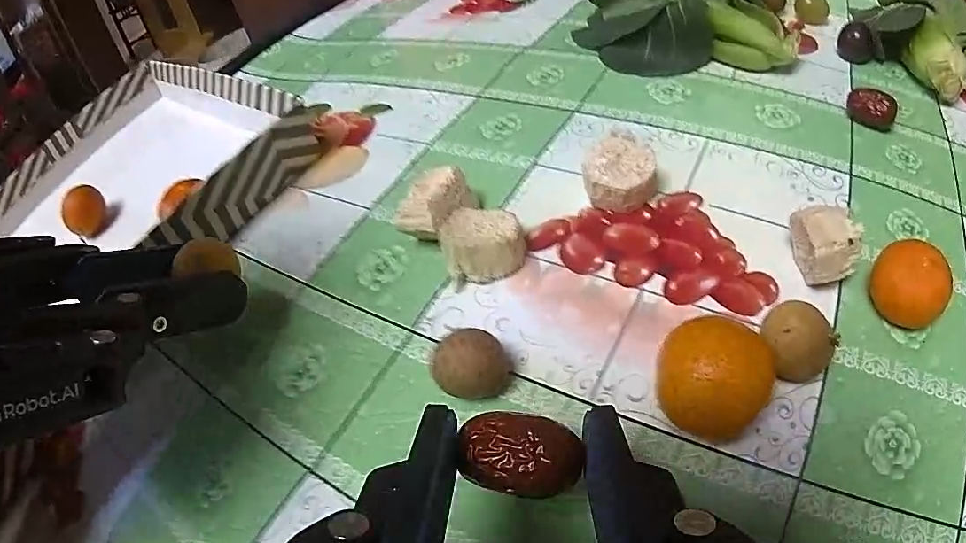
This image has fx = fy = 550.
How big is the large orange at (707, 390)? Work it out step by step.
Real span ≈ 3.1 cm
Endpoints: (691, 432), (735, 321)
Apparent span = √((735 - 691)² + (432 - 321)²) = 119 px
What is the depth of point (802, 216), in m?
0.163
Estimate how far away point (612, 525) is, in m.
0.079
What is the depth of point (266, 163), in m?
0.242
